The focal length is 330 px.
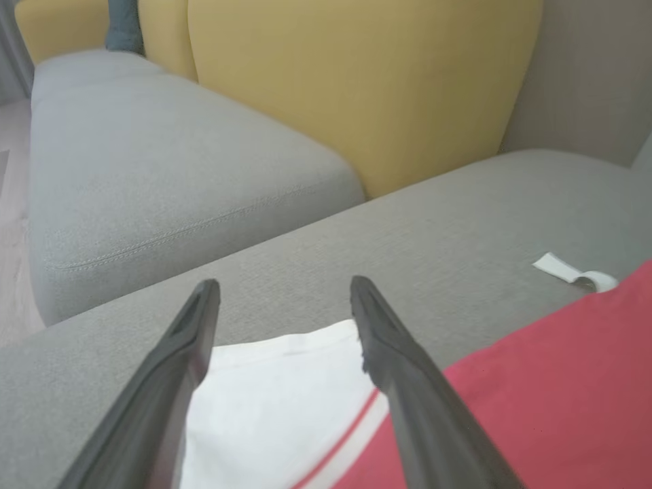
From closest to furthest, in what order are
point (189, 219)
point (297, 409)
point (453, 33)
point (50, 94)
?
point (297, 409) < point (189, 219) < point (453, 33) < point (50, 94)

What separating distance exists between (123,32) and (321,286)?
2192 mm

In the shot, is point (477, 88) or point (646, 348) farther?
point (477, 88)

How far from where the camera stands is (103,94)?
943 mm

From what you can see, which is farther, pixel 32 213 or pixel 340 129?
pixel 340 129

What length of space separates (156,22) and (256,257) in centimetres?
169.0

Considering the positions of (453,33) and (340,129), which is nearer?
(453,33)

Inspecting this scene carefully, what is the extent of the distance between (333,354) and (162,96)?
96.4cm

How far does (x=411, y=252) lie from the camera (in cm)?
34.6

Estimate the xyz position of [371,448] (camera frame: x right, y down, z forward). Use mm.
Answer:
(26, 119, 192)

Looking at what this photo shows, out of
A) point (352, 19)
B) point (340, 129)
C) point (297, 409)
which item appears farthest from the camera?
point (340, 129)

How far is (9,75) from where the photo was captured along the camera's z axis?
2.33 meters

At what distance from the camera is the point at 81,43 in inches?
74.68

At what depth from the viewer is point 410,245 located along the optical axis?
357mm

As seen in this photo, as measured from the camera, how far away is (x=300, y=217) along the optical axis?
556 millimetres

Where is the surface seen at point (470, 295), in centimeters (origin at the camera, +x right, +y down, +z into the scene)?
(12.1, 4.4, 29.5)

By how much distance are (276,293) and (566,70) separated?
69.6 centimetres

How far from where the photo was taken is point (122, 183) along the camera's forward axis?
19.45 inches

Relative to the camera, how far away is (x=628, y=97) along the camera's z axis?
1.972 ft

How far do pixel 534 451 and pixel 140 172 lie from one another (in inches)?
23.08

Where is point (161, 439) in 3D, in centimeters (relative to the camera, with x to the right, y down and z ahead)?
(-3.1, 3.7, 5.7)

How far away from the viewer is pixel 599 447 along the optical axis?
7.86 inches

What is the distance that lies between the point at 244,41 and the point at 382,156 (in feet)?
1.86
